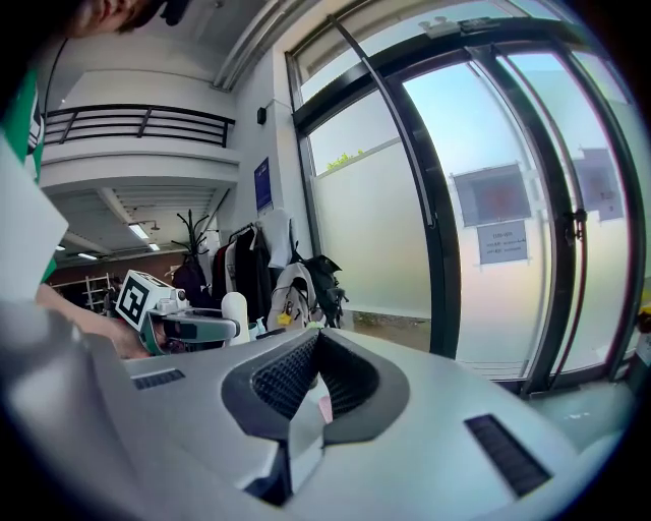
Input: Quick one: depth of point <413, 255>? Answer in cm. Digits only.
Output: 91.0
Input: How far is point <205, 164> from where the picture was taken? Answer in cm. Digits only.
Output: 152.1
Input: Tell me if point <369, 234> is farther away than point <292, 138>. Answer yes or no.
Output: No.
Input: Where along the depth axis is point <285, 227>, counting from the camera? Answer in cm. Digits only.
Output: 95.7
